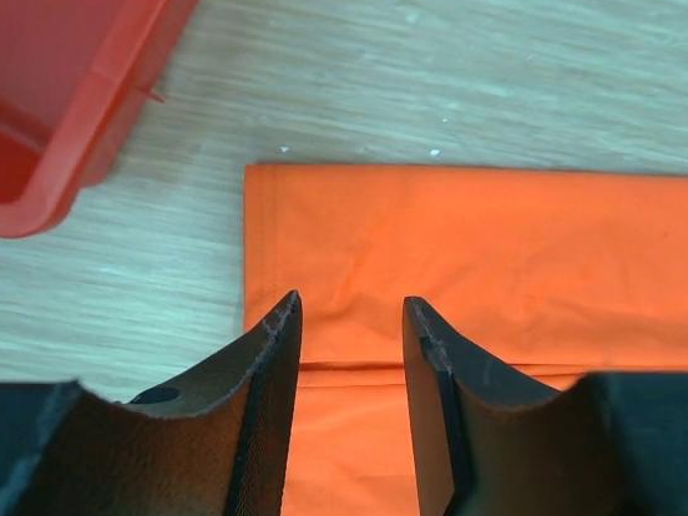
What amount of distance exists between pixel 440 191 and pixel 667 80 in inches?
5.60

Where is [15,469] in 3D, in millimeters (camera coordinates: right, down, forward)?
(-20, 13, 31)

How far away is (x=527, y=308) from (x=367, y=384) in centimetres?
10.4

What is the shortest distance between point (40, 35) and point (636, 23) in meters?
0.315

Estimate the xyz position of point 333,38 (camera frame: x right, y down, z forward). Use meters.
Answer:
(-0.005, -0.116, 0.255)

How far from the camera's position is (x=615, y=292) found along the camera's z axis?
0.918 feet

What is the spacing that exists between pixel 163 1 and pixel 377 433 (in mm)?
244

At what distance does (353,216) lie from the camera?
27.0cm

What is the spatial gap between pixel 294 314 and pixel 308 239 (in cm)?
14.0

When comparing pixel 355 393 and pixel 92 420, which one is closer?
pixel 92 420

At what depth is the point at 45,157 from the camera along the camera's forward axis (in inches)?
7.29

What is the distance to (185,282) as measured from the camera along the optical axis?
275mm

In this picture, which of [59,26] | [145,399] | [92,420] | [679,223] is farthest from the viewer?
[679,223]

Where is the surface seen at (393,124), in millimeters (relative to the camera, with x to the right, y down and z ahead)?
(27, -73, 263)

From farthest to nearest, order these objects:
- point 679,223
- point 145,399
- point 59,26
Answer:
point 679,223, point 59,26, point 145,399

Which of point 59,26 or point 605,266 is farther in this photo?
point 605,266

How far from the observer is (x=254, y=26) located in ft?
0.829

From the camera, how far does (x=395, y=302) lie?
27.9 cm

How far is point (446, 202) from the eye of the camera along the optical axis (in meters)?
0.270

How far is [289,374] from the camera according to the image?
0.390ft

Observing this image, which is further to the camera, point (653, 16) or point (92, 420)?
point (653, 16)

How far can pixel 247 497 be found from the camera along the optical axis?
7.5 centimetres

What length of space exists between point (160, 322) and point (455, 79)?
0.691 ft
